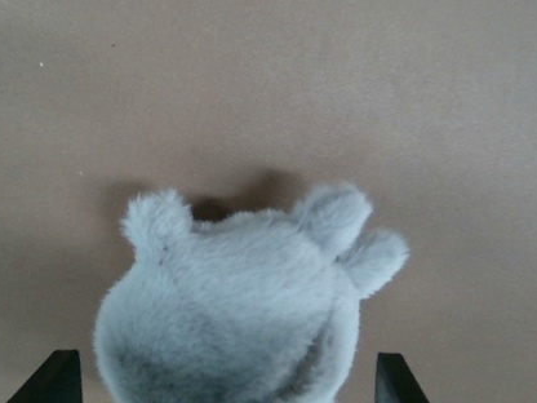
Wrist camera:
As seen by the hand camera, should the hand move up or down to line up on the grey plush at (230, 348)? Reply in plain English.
Aiming the end effector at the grey plush at (230, 348) requires, in the camera image, a move up.

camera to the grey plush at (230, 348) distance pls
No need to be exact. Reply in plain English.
The distance between the lens and the grey plush at (230, 348) is 146 mm.

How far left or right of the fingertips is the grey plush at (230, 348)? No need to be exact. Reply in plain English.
To be in line with the grey plush at (230, 348), the fingertips should slide 2 mm to the right.

